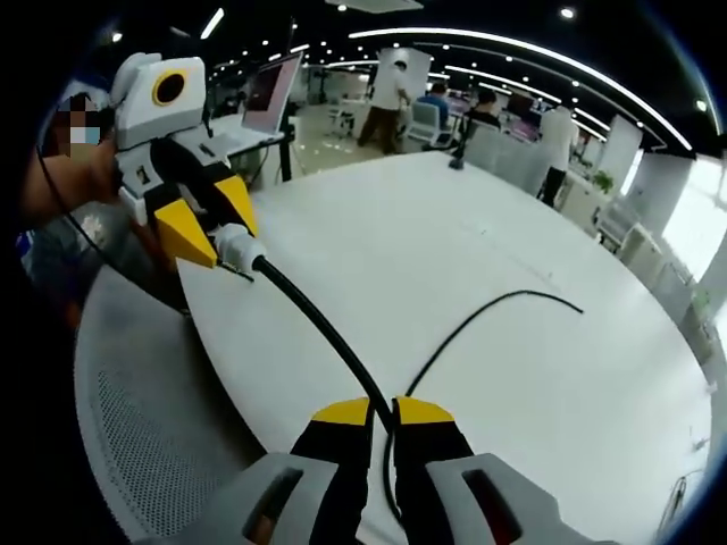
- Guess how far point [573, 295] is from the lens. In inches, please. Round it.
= 17
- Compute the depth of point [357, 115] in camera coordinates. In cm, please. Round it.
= 346
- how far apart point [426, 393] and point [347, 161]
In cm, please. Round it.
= 318
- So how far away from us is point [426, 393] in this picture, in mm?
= 263
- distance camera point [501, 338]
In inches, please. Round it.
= 13
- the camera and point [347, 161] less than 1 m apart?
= No.
